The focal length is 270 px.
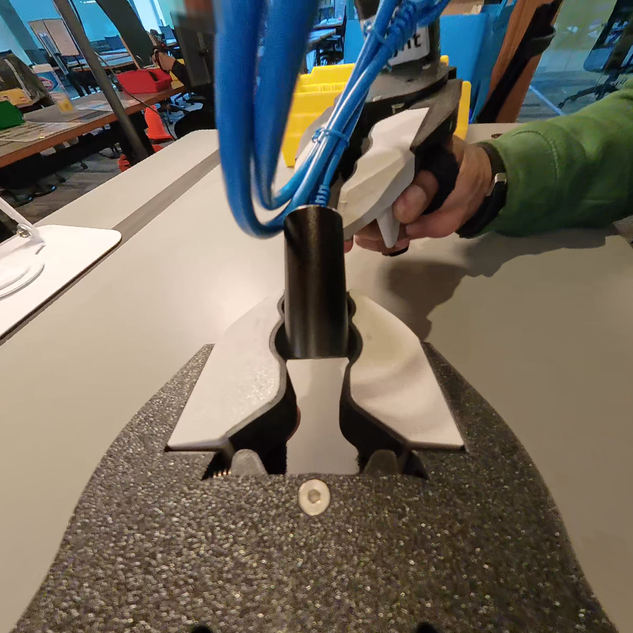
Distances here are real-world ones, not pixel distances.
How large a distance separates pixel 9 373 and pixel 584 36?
557.2cm

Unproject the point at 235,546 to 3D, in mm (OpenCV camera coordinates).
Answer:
(-13, 38, 43)

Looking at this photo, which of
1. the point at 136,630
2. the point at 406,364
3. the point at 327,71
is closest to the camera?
the point at 136,630

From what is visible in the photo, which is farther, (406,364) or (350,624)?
(406,364)

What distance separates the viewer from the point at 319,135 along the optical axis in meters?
0.11

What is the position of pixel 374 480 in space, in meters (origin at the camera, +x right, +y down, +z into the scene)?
(0.011, 0.032, 0.052)

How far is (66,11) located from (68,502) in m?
0.74

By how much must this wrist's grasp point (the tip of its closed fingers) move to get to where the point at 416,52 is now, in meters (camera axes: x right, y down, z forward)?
(0.065, -0.161, 0.028)

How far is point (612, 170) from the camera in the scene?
9.14 inches

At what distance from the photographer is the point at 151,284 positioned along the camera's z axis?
28.8cm

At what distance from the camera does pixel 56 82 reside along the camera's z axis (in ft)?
4.84

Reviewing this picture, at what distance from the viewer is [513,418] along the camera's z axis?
6.67 inches

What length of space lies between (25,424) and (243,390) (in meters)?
0.23

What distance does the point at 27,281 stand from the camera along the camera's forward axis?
0.30 meters

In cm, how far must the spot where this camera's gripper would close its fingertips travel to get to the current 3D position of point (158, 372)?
15.4

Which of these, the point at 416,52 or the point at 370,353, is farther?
the point at 416,52

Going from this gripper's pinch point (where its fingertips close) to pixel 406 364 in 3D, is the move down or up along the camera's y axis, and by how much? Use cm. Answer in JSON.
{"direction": "down", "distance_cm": 2.5}

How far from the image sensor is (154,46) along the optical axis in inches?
84.60

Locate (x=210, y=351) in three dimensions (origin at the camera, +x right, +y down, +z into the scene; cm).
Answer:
(-3.6, 1.2, 9.0)

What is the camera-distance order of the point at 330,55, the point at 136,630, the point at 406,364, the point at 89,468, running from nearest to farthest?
the point at 136,630 < the point at 406,364 < the point at 89,468 < the point at 330,55

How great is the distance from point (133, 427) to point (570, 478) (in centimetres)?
21.1

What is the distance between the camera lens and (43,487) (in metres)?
0.17

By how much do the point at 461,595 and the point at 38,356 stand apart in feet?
1.08

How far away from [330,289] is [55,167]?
6.378 feet

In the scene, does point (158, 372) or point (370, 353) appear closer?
point (370, 353)

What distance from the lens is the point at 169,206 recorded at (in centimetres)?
40.8

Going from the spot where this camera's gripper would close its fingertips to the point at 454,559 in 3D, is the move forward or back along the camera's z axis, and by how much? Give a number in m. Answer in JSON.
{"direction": "back", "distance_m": 0.101}
